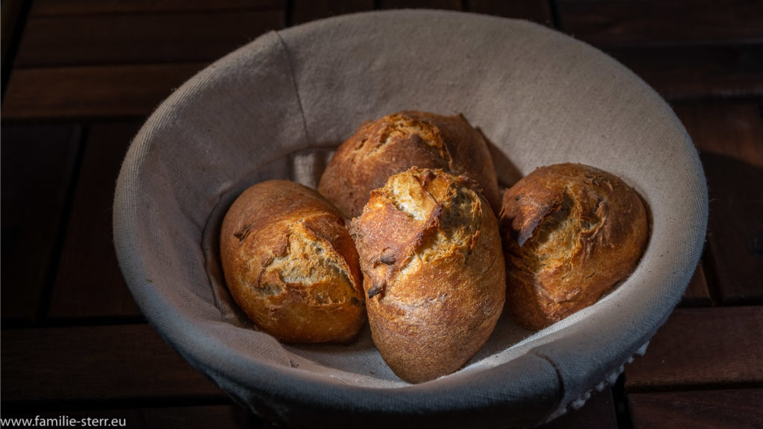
The distance from the camera to point <580, 58> is 54.0 cm.
The distance from the camera to the crusty bread roll seen at <430, 271> is 45.2 cm.
The distance from the camera to point <614, 352> is 43.5 cm.
